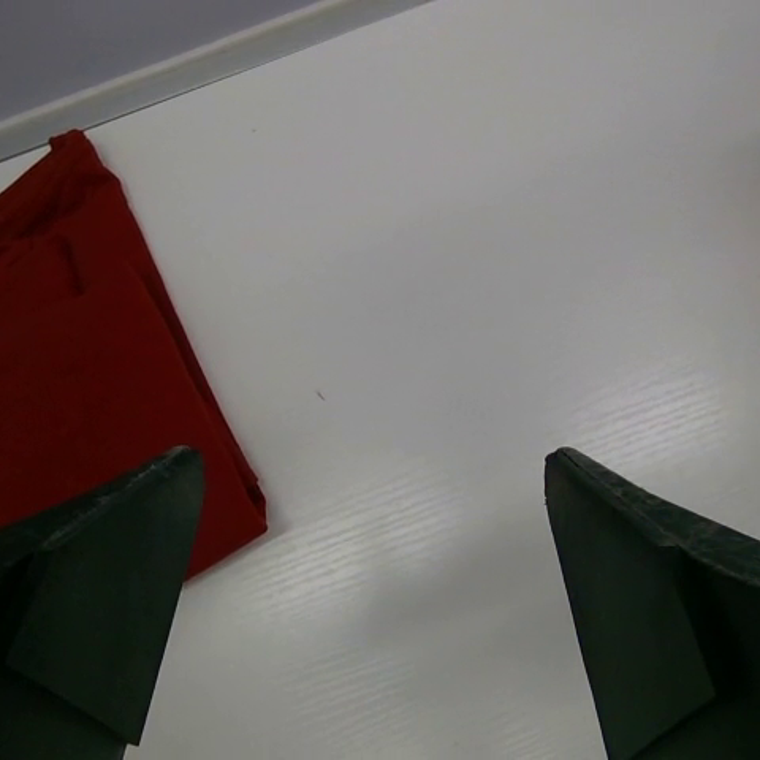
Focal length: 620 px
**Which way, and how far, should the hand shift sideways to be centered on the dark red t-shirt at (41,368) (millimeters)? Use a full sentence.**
The horizontal offset in the image from the tool tip to the dark red t-shirt at (41,368) is 196 mm left.

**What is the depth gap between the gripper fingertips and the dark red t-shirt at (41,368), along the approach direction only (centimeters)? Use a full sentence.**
To be level with the dark red t-shirt at (41,368), the gripper must still advance 14.9 cm.

